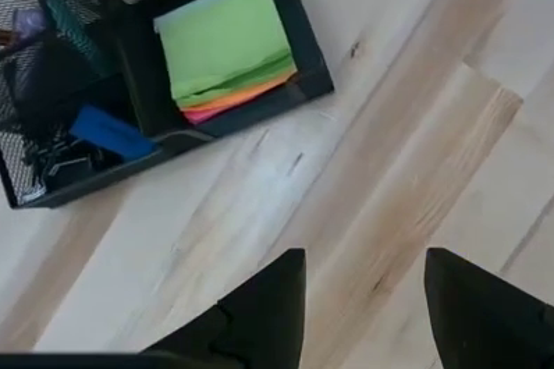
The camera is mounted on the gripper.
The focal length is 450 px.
Pulling the blue eraser seen at (113, 132) toward the side edge of the photo it's farthest from: right or left? Answer: Right
Which edge of the blue eraser seen at (113, 132), right or left as the camera sees it, should a person grab to hold it at the end nearest the gripper? Answer: Right
